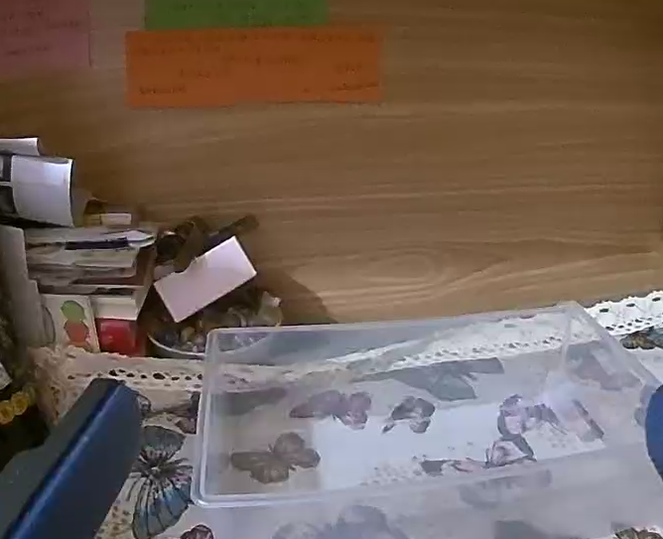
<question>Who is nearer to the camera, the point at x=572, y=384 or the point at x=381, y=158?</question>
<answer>the point at x=572, y=384</answer>
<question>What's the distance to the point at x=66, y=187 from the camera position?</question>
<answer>around 35.8cm</answer>
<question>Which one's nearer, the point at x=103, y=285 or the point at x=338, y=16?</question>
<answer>the point at x=103, y=285</answer>
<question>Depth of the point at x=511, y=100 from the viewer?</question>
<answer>around 51.3cm</answer>
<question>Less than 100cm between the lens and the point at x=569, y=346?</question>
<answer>yep</answer>
